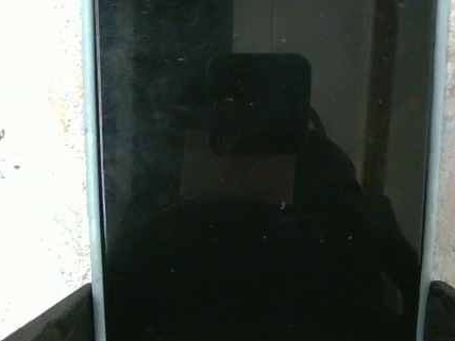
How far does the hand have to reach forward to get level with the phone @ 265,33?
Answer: 0.8 in.
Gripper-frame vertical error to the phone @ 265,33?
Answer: Up 2.2 in.
